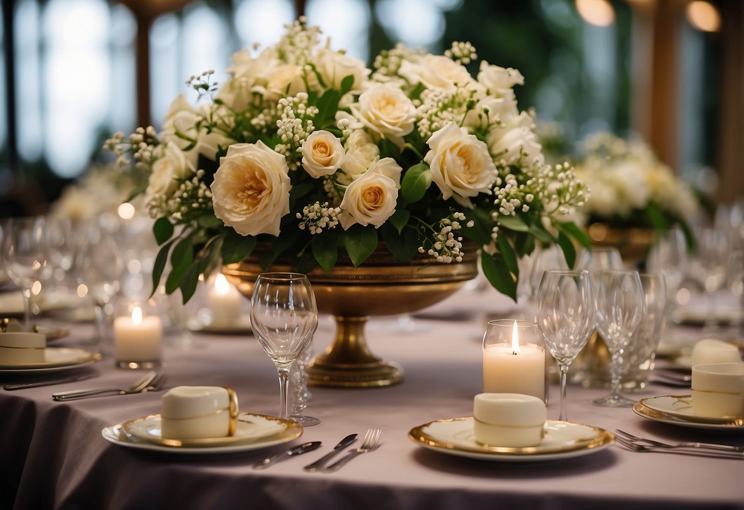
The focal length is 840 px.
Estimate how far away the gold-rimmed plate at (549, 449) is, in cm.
119.0
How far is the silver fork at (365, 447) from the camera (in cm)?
124.7
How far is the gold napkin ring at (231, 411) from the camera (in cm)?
121.7
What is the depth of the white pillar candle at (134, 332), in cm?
191.2
